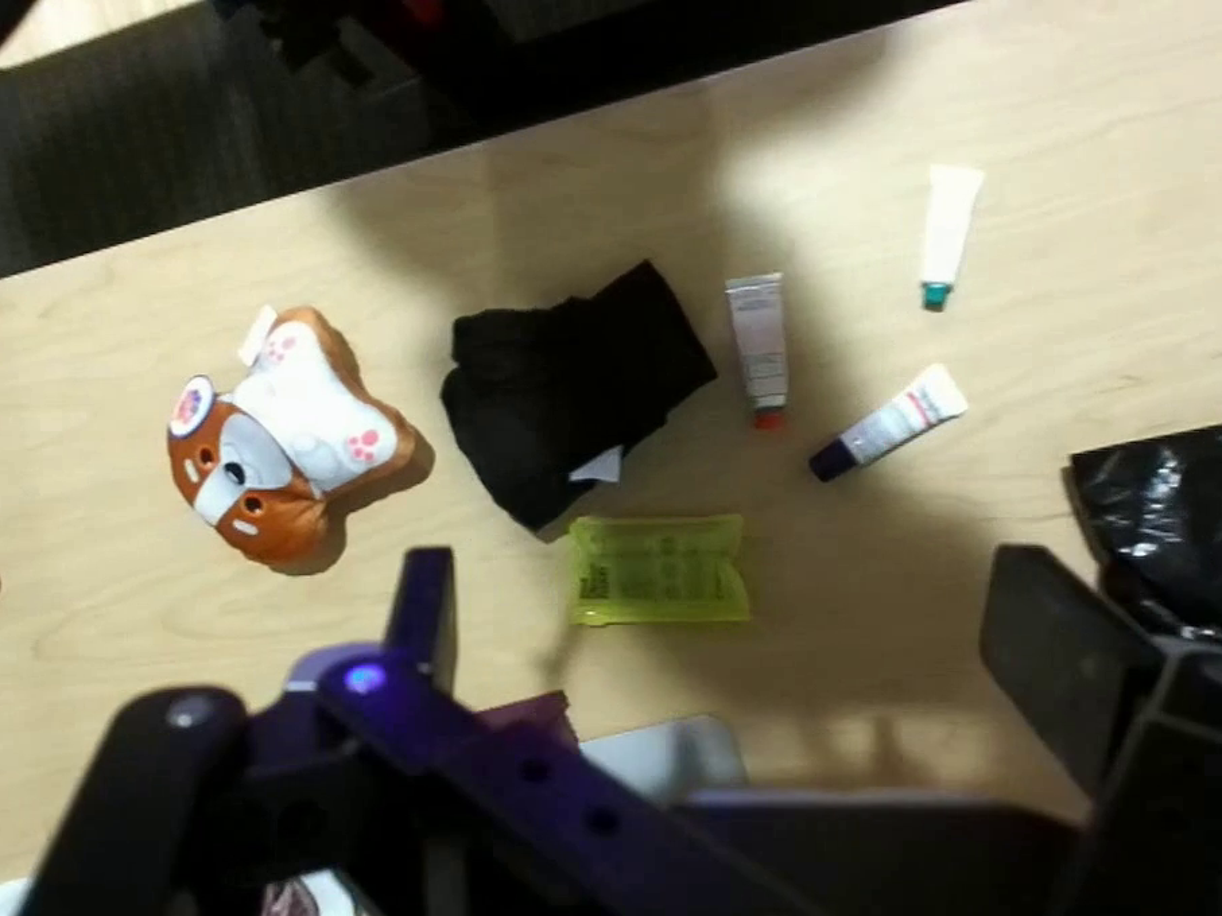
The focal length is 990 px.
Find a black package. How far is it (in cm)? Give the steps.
Position in the image: (569, 381)
Opposite edges: (461, 448), (679, 308)
Span in the image = √((679 - 461)² + (448 - 308)²) = 259 px
Physical span ≈ 13.6 cm
Distance from the camera = focal length · physical span / span in the image = 990 · 13.6 / 259 = 52.0 cm
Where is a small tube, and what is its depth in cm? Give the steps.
Position in the image: (928, 402)
Opposite edges: (809, 464), (955, 385)
Span in the image = √((955 - 809)² + (464 - 385)²) = 166 px
Physical span ≈ 8.3 cm
Distance from the camera = focal length · physical span / span in the image = 990 · 8.3 / 166 = 49.5 cm
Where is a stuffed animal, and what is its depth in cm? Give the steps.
Position in the image: (282, 442)
Opposite edges: (199, 514), (353, 369)
Span in the image = √((353 - 199)² + (514 - 369)²) = 212 px
Physical span ≈ 11.6 cm
Distance from the camera = focal length · physical span / span in the image = 990 · 11.6 / 212 = 54.2 cm
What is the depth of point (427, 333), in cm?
55.9
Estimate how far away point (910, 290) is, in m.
0.514
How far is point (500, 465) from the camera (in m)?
0.519
